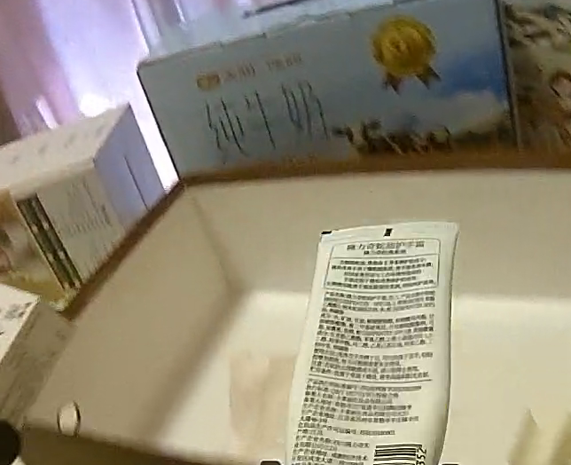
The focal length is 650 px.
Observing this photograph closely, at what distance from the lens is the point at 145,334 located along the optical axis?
1.517 ft

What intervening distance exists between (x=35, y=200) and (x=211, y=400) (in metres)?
0.26

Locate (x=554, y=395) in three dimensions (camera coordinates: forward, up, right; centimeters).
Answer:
(36.8, -9.6, 16.2)

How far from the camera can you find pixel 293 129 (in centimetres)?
51.6

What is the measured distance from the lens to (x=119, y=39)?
1.55m

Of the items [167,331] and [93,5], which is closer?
[167,331]

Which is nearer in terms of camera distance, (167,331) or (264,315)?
(167,331)

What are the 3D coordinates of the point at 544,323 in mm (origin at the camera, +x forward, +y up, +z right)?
(422, -59, 175)

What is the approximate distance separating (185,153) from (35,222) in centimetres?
17.0

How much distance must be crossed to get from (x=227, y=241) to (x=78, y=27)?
1.24 metres

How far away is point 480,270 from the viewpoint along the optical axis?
1.461 ft

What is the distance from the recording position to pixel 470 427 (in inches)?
14.41

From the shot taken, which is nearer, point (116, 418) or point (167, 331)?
point (116, 418)

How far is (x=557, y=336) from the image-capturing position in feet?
1.34

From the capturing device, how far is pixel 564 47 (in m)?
0.48

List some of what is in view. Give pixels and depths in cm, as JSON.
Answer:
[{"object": "white cream tube", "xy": [376, 382], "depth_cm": 14.9}]

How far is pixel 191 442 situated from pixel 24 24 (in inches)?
57.66

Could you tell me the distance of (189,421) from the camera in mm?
448
